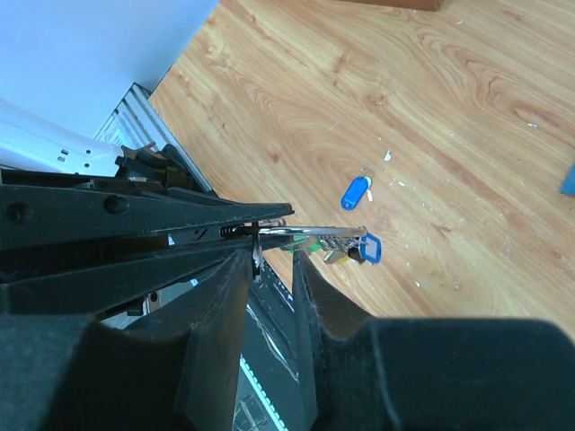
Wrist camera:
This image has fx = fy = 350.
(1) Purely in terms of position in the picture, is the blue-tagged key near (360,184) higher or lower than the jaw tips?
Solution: Higher
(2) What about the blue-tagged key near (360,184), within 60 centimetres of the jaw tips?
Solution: Yes
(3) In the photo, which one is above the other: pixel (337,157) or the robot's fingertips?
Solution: Pixel (337,157)
